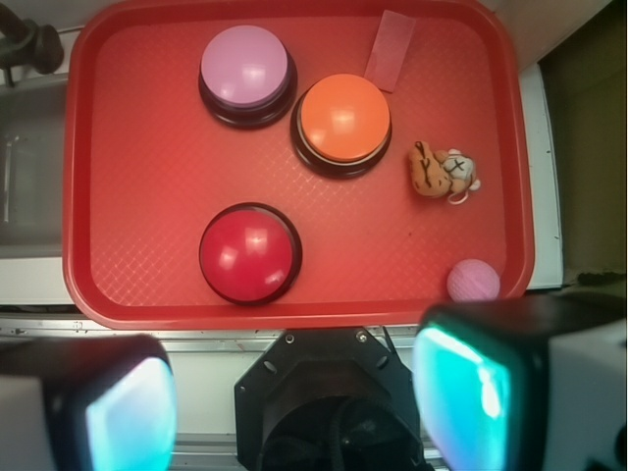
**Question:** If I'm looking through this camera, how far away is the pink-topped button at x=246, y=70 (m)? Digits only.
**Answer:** 0.256

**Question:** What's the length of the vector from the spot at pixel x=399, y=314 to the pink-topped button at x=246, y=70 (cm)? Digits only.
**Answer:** 23.8

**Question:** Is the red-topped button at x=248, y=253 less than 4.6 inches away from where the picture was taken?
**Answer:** No

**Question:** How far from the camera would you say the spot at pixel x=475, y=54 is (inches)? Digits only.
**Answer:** 11.7

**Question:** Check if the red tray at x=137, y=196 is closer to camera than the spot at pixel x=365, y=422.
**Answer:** No

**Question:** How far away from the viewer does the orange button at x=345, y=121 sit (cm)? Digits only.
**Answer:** 25.6

